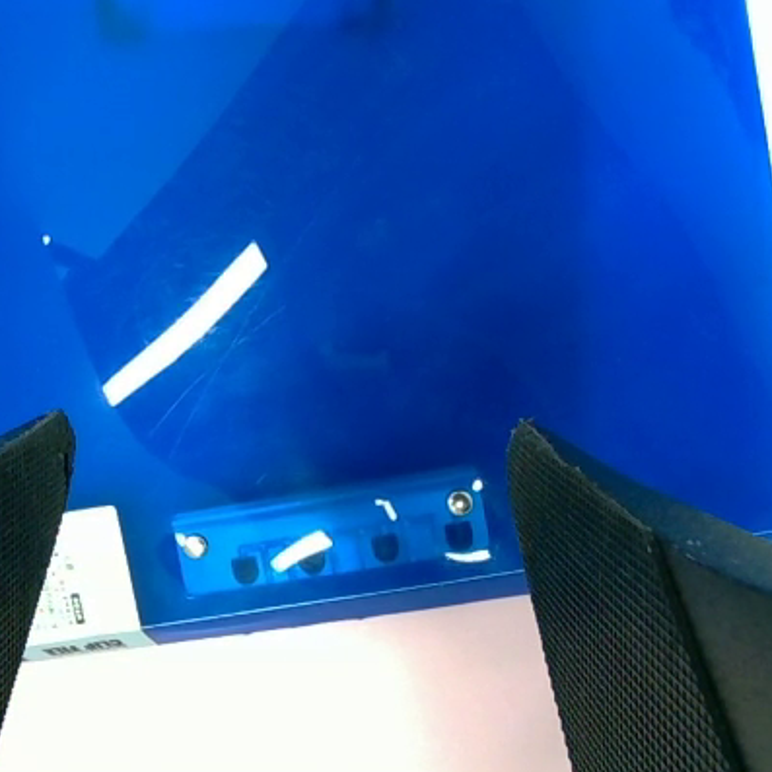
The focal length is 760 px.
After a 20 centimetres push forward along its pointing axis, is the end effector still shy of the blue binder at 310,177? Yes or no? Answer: no
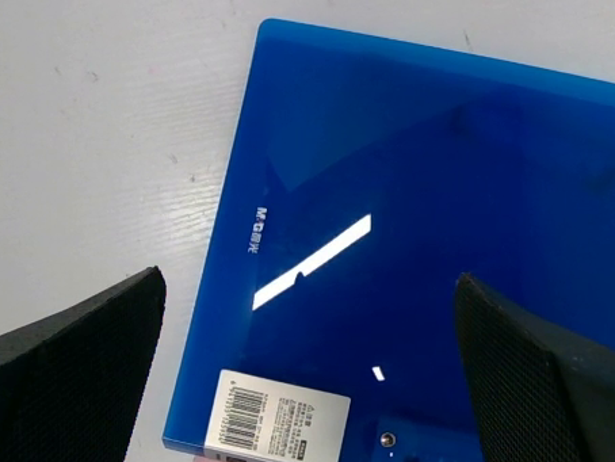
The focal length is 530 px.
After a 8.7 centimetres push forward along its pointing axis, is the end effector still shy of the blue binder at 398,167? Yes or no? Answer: yes
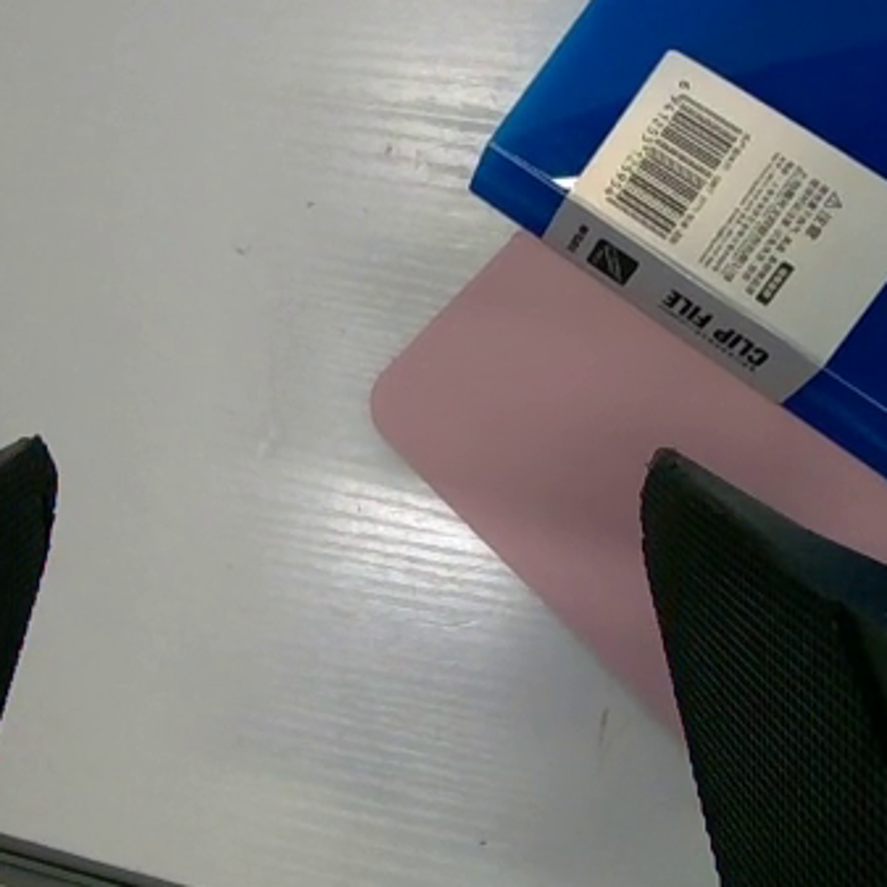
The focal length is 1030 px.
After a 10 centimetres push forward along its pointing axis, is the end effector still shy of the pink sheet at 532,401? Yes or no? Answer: no
